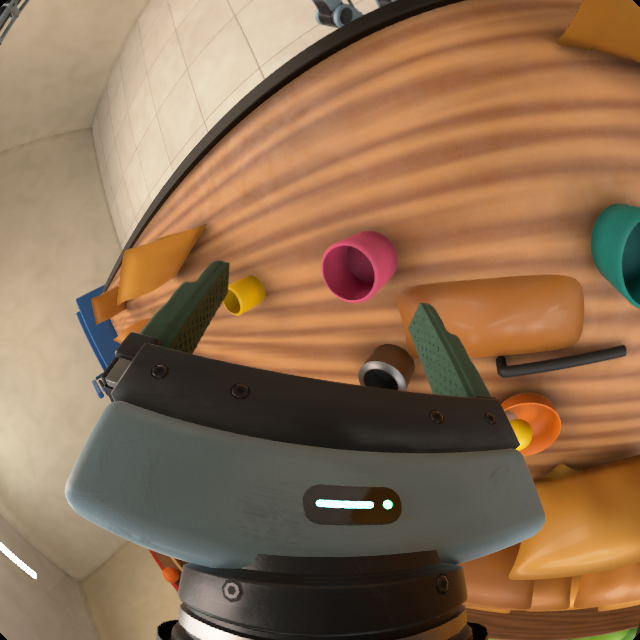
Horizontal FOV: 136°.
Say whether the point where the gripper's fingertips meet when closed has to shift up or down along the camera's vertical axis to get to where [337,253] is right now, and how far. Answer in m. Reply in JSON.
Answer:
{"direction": "up", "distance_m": 0.077}

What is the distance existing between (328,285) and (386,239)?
0.328 ft

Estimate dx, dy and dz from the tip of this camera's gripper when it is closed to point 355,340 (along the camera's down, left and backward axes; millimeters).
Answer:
(48, -58, -304)

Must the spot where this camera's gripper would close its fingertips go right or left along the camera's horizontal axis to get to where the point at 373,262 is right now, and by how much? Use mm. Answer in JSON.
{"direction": "right", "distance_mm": 57}

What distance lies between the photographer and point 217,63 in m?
1.13

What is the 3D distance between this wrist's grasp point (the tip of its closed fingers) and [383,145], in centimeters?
25.9

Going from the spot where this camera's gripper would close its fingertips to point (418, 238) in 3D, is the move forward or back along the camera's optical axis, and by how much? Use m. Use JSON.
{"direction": "forward", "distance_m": 0.170}

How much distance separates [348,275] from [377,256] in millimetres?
89

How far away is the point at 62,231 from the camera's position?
7.884 ft

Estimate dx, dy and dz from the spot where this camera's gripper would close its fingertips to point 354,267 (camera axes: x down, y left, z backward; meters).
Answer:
(-0.064, -0.048, -0.239)

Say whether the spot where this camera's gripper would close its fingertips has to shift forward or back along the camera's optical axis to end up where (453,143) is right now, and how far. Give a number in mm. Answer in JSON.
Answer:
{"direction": "forward", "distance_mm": 89}

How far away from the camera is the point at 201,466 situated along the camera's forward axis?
4.1 cm

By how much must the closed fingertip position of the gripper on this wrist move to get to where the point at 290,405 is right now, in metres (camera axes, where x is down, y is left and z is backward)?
(0.033, 0.009, 0.094)

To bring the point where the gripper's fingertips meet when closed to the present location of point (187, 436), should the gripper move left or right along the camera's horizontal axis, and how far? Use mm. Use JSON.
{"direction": "left", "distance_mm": 28}

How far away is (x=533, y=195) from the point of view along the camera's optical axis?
0.709 feet

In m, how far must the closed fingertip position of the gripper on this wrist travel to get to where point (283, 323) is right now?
0.39

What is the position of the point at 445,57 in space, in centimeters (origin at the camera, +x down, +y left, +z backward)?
(-30.9, -14.8, -18.4)

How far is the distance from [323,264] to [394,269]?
9.7cm

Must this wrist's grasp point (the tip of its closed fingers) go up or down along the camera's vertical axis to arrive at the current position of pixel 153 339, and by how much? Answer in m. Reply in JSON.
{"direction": "down", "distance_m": 0.020}

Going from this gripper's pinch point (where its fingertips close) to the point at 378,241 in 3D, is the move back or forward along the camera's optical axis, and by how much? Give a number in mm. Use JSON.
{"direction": "forward", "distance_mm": 172}
